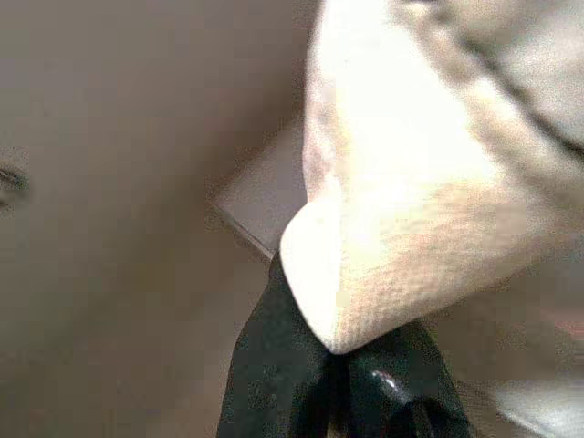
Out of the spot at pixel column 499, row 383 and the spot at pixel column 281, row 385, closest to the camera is the spot at pixel column 281, row 385.
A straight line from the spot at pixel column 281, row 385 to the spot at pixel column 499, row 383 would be 5.3 cm long.
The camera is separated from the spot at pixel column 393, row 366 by 5.7 cm.
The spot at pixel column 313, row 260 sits 6.6 cm from the camera.
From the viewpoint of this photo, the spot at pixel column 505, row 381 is 8.0 cm away.
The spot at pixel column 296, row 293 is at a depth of 6.7 cm.
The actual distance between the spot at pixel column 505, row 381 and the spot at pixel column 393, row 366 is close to 4.0 cm.
